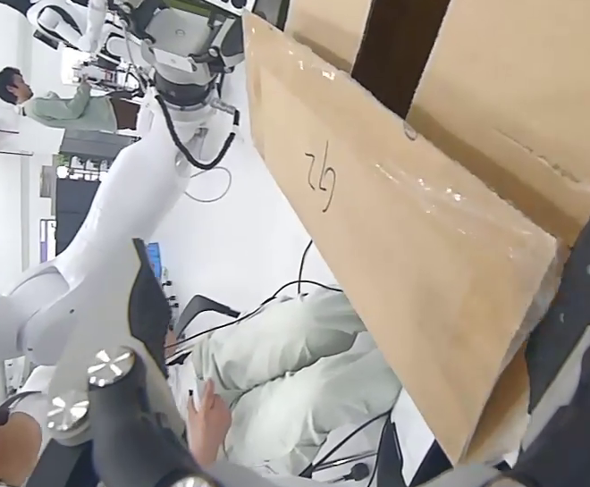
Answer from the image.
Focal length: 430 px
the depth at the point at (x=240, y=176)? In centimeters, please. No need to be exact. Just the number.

288

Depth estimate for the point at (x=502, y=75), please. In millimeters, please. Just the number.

137

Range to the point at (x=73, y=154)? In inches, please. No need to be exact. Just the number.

218

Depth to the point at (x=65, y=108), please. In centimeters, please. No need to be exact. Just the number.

301

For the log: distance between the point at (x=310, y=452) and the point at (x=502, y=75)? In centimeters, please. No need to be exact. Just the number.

85

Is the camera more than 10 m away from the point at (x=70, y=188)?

No.

